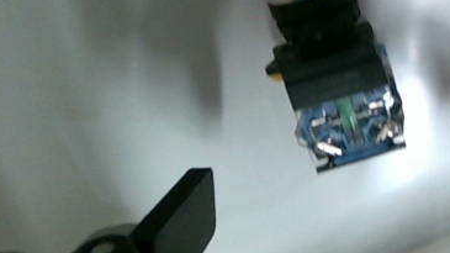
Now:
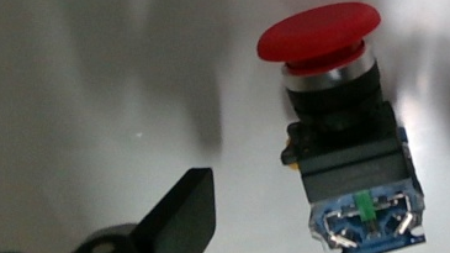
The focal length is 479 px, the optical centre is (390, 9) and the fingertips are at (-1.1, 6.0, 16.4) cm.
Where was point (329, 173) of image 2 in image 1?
[311, 82]
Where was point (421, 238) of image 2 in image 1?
[401, 144]
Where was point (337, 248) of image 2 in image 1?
[324, 157]
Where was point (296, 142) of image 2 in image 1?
[280, 58]
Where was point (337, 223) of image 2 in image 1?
[322, 131]
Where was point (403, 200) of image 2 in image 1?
[383, 108]
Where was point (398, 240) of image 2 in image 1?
[380, 146]
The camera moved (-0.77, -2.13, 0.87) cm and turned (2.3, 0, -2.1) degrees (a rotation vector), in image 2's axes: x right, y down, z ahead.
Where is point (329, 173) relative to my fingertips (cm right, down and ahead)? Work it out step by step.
Same point in image 1: (311, 82)
Lens distortion: small
Without the rotation = (311, 82) rotated by (-2.3, 0, 2.1) degrees = (307, 99)
Parallax in y = 99 - 173 = -74 px
Pixels from centre = 99 - 9 = 90 px
Depth = (focal length × move down - pixels from centre × move ahead) / parallax = (479 × (-2.13) - 90 × 0.87) / (-74) = (-1020.27 - 78.3) / (-74) = -1098.57 / (-74) = 14.8 cm
Right of the camera = (x - centre x) × depth / focal length = (329 - 390) × 14.8 / 479 = -1.9 cm
Down from the camera = (y - centre y) × depth / focal length = (173 - 9) × 14.8 / 479 = 5.1 cm
Offset = (right, down, depth) - fingertips = (-1.9, 5.1, 14.8) - (-1.1, 6.0, 16.4) = (-0.8, -0.9, -1.6) cm
Would closing now pinch that exact spot? maybe
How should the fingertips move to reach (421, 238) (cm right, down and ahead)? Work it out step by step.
Same point in image 1: (401, 144)
Lens distortion: small
Without the rotation = (401, 144) rotated by (-2.3, 0, 2.1) degrees = (396, 165)
Parallax in y = 165 - 238 = -73 px
Pixels from centre = 165 - 9 = 156 px
Depth = (focal length × move down - pixels from centre × move ahead) / parallax = (479 × (-2.13) - 156 × 0.87) / (-73) = (-1020.27 - 135.72) / (-73) = -1155.99 / (-73) = 15.8 cm
Right of the camera = (x - centre x) × depth / focal length = (421 - 390) × 15.8 / 479 = 1.0 cm
Down from the camera = (y - centre y) × depth / focal length = (238 - 9) × 15.8 / 479 = 7.6 cm
Offset = (right, down, depth) - fingertips = (1.0, 7.6, 15.8) - (-1.1, 6.0, 16.4) = (2.1, 1.6, -0.6) cm
Would closing now pinch that exact spot? maybe
